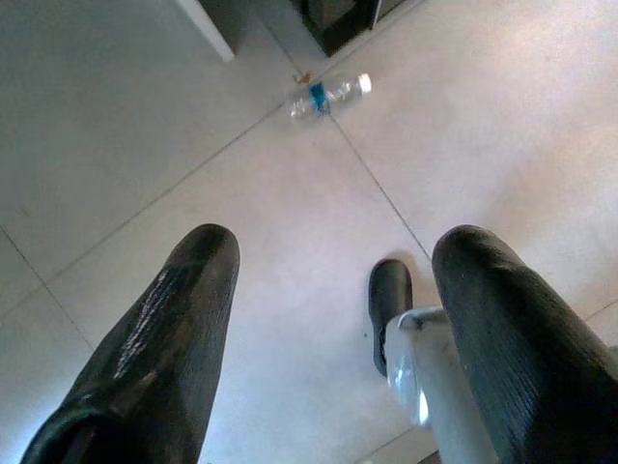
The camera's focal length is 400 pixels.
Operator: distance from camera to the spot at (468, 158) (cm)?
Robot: 62.2 centimeters, roughly.
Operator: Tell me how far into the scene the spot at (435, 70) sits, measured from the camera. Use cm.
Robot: Depth: 61.6 centimeters.
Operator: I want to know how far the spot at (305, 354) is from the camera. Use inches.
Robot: It's roughly 25.8 inches from the lens.
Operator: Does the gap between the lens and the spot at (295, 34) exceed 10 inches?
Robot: Yes
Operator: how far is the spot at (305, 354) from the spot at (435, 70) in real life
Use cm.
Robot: The distance is about 50.0 centimeters.
